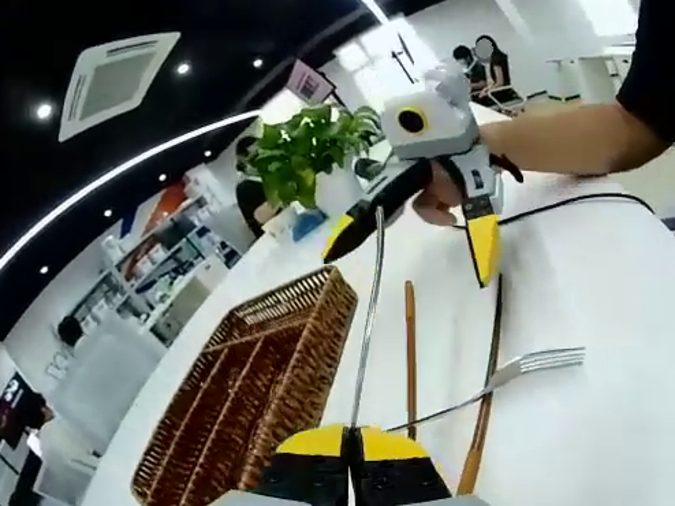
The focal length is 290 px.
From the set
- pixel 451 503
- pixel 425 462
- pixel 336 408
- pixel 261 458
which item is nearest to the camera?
pixel 451 503

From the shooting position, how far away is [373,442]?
81 mm

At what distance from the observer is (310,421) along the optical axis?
20.8 centimetres

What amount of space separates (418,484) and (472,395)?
12.1 centimetres

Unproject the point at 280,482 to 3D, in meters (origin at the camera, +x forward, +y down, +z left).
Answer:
(0.060, 0.062, 0.017)

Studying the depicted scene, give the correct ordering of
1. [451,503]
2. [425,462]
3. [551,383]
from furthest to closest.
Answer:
[551,383] → [425,462] → [451,503]

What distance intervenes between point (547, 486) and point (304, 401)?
0.19 m

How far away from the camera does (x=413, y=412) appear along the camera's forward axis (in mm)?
169

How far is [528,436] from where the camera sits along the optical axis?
100 millimetres

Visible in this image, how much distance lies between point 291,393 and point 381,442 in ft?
0.50

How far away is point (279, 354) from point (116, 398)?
2.752ft

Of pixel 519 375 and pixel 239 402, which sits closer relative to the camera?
pixel 519 375

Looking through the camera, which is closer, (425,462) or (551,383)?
(425,462)

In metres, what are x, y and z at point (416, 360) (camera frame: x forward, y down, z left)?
(0.227, 0.090, -0.067)

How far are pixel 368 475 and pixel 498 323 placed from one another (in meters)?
0.19

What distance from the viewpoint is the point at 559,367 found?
0.13 meters

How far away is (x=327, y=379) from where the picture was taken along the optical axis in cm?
24.9

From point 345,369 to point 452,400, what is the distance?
0.13 meters

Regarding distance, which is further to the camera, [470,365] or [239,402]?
[239,402]

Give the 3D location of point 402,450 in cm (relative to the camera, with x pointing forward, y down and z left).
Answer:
(7.5, 6.3, -2.0)

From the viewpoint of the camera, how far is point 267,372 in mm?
296

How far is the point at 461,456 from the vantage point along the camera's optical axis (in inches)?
4.52

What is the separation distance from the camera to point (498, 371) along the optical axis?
0.498ft
